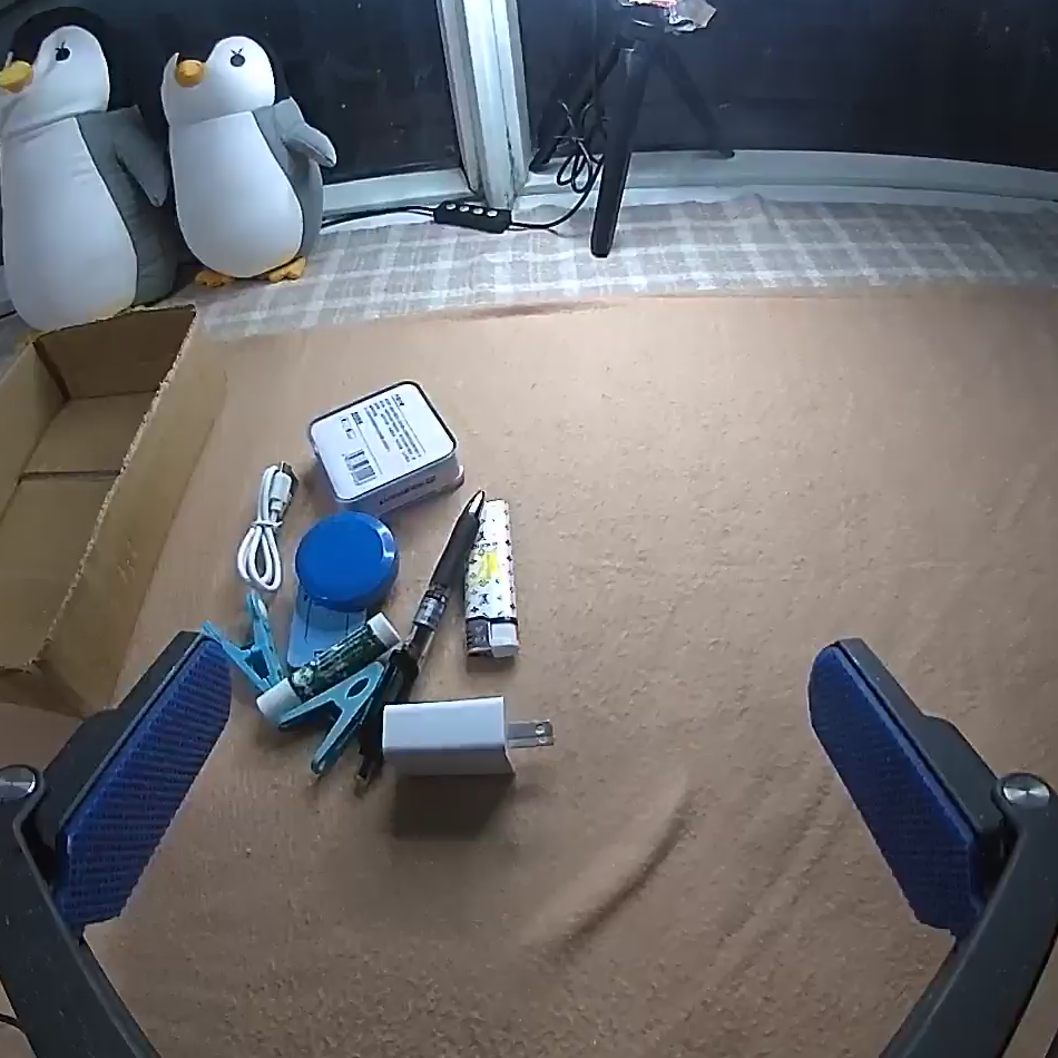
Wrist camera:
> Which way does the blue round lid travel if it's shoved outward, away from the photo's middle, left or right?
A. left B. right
A
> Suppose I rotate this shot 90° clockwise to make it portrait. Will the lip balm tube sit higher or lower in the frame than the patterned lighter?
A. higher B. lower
A
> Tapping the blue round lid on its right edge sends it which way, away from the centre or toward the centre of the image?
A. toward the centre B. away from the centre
B
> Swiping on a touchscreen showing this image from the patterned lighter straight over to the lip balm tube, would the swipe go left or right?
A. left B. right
A
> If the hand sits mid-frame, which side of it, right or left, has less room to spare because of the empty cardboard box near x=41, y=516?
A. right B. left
B
